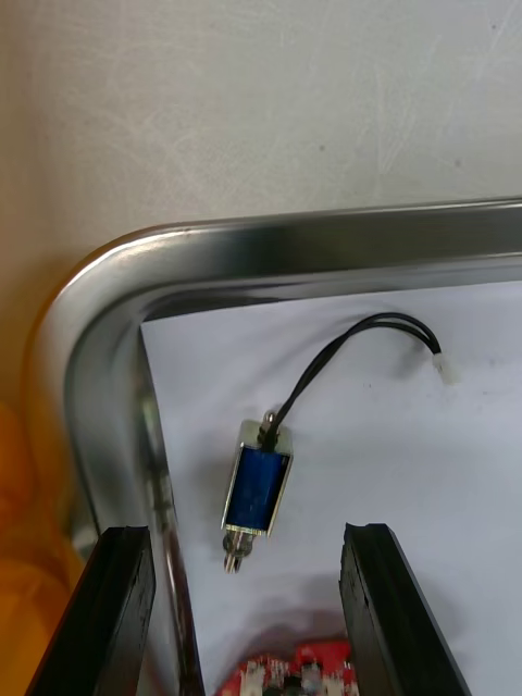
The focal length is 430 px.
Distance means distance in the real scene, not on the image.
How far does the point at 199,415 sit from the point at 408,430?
64mm

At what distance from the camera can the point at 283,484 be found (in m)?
0.122

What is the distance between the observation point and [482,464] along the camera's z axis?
0.449 feet

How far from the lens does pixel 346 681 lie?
144mm

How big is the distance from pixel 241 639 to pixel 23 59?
191 mm

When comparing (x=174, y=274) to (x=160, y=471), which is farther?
(x=160, y=471)

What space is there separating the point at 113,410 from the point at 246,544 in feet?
0.208

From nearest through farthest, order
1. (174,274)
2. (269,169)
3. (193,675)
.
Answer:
(174,274), (269,169), (193,675)

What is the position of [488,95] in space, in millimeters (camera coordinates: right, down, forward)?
(60, -61, 107)

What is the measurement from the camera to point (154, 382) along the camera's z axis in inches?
4.80

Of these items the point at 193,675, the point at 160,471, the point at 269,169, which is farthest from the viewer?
the point at 193,675

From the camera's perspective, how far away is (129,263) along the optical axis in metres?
0.086

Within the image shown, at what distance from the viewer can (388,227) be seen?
0.087m

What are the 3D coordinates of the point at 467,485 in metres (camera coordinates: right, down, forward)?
(0.071, 0.049, 0.139)

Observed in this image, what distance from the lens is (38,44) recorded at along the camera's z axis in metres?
0.099

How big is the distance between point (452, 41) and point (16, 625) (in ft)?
0.677

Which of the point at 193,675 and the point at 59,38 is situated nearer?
the point at 59,38

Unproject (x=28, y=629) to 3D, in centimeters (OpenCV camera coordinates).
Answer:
(-7.1, 9.3, 13.4)

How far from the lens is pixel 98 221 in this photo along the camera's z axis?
0.363 ft

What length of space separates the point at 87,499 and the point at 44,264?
0.062 m

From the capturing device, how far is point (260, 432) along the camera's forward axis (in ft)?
0.407

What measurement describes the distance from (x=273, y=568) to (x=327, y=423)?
0.186 ft

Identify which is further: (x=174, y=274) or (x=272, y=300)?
(x=272, y=300)
